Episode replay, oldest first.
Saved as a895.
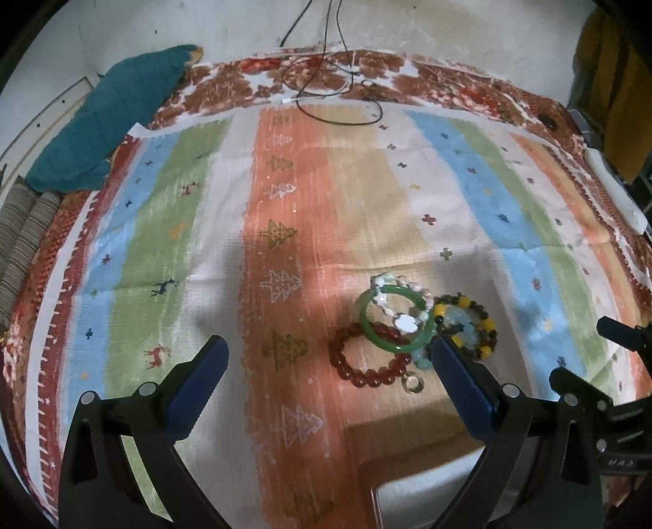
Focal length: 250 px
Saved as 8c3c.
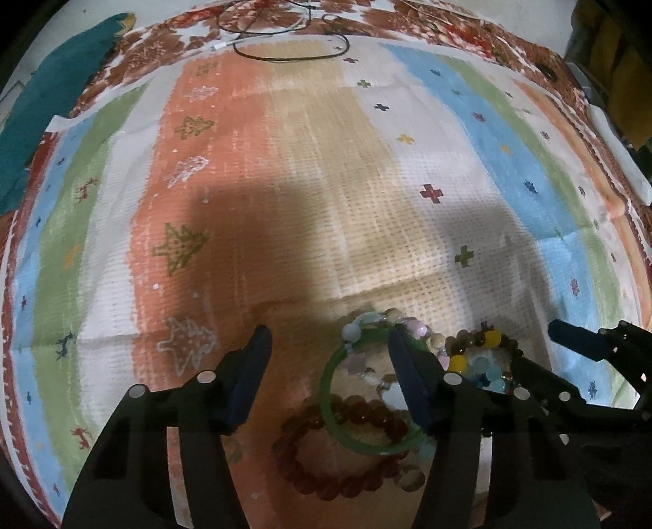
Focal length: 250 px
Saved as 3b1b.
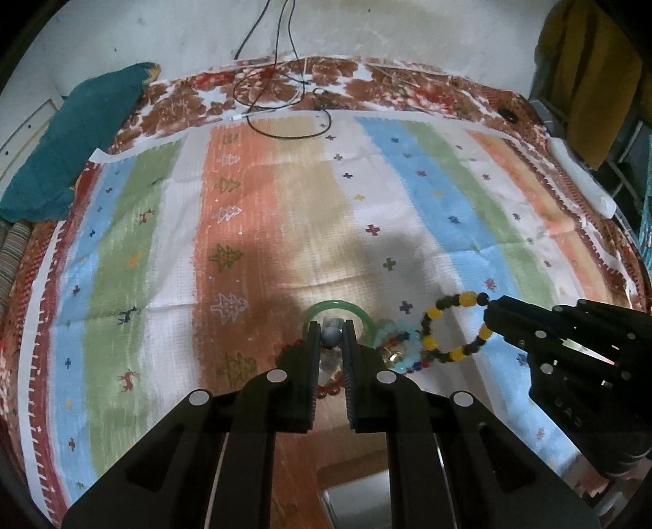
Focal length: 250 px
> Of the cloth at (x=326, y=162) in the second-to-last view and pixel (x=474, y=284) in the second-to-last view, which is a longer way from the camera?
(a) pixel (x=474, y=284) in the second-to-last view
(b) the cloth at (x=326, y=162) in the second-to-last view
(b)
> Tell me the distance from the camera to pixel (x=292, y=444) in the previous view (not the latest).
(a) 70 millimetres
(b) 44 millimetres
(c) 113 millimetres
(c)
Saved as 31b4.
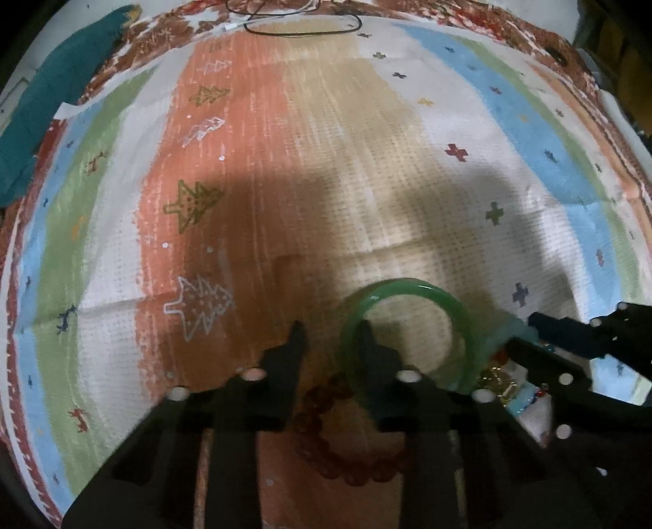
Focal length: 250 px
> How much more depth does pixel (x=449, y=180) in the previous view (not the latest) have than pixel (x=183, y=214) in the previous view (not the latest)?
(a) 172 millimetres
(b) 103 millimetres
(b)
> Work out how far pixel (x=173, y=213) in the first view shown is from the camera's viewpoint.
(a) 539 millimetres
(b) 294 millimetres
(b)
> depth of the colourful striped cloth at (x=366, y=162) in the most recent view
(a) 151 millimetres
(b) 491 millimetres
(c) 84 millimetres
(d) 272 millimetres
(a)
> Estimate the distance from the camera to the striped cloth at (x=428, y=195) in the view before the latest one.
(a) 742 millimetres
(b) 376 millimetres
(b)
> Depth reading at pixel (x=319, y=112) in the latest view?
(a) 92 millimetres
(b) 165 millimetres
(b)
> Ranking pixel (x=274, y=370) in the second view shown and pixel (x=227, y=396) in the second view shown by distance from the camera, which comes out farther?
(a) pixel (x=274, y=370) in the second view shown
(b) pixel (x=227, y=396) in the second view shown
(a)
